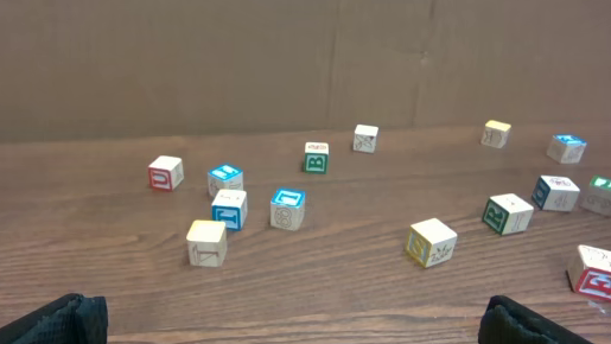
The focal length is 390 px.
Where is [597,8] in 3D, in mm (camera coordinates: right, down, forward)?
(455, -255, 639)

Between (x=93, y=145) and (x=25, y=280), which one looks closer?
(x=25, y=280)

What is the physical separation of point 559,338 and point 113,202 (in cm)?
44.6

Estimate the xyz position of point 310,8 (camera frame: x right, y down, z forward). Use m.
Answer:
(0.006, -0.236, 0.564)

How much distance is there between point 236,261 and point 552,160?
0.484 m

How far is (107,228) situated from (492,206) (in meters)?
0.405

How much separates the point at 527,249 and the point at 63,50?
651 mm

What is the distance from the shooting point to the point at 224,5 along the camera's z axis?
54.7cm

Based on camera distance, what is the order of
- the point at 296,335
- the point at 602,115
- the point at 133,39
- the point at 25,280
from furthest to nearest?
the point at 602,115 > the point at 133,39 > the point at 25,280 > the point at 296,335

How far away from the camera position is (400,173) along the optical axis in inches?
20.52

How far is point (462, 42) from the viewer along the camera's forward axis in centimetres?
62.5

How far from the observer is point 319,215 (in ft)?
1.403

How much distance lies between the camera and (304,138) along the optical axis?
0.616m

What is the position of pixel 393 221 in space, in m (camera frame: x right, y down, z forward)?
(0.094, 0.054, 0.425)

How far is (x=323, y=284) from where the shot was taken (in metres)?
0.335

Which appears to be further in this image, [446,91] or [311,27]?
[446,91]

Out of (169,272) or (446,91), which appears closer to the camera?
(169,272)

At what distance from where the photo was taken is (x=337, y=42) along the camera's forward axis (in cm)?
59.2

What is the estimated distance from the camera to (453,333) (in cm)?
29.7

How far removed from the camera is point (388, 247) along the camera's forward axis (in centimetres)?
38.5

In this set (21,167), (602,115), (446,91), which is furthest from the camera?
(602,115)

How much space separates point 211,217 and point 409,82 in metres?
0.405

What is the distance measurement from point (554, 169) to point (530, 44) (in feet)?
0.731
